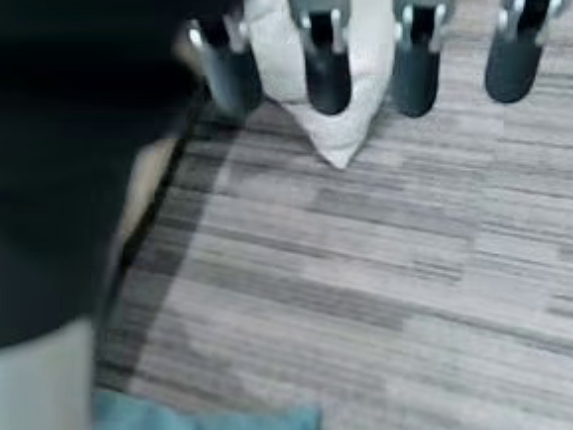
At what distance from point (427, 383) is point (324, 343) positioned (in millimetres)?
119

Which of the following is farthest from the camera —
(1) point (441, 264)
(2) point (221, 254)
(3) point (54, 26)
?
(2) point (221, 254)

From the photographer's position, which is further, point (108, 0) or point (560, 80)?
point (560, 80)

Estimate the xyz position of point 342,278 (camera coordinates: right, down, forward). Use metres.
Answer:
(0.063, 0.071, 0.695)

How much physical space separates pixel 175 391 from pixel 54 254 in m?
0.690

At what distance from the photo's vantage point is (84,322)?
0.070 m

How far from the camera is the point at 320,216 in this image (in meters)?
0.737

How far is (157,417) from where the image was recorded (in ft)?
1.794

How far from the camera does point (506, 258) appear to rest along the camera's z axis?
0.631 m

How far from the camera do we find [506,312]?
61.0 centimetres

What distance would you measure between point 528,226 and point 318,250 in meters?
0.237

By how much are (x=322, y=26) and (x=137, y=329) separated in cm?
66.4

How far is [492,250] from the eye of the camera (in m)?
0.641

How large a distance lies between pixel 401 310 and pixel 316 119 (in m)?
0.244

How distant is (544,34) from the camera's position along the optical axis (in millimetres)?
138

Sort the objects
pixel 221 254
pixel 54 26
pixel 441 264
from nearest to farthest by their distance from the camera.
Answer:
pixel 54 26 < pixel 441 264 < pixel 221 254

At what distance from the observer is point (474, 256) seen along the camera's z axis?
645mm

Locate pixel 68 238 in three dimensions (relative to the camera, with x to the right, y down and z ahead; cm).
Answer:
(-2.1, 0.2, 6.4)

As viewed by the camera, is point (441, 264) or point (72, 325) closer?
point (72, 325)

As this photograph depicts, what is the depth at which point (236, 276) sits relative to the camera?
0.748 meters

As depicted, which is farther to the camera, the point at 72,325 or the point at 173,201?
the point at 173,201

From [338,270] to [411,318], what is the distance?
102mm

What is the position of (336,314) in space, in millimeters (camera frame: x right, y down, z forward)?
(55, 108, 681)
